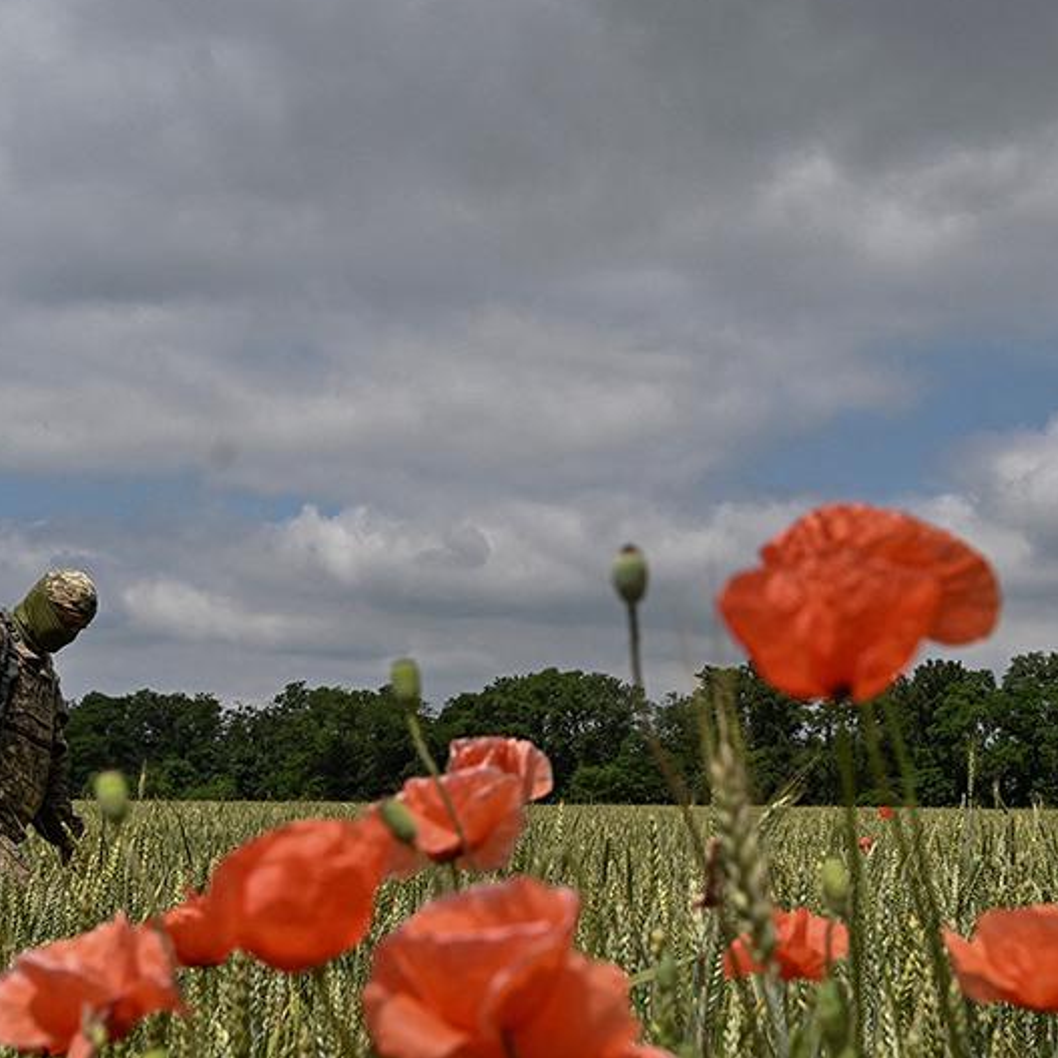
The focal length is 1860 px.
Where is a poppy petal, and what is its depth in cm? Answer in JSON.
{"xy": [830, 625], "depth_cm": 58.7}
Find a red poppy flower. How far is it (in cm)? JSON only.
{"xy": [512, 1012], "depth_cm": 50.2}
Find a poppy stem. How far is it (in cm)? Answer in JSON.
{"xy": [932, 926], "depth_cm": 62.5}
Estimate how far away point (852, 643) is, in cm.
58.9
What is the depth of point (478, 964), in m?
0.487
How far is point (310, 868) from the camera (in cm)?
59.0
